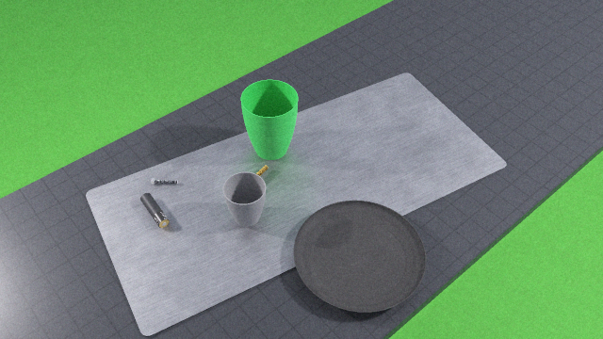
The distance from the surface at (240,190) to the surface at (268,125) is 4.4 in.
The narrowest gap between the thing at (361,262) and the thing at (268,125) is 5.2 in.
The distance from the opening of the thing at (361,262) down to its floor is 0.5 in.
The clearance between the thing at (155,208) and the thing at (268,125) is 7.3 in.
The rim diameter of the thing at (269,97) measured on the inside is 3.5 in.
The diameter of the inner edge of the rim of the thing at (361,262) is 7.6 in.
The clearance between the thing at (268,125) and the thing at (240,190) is 3.1 in.
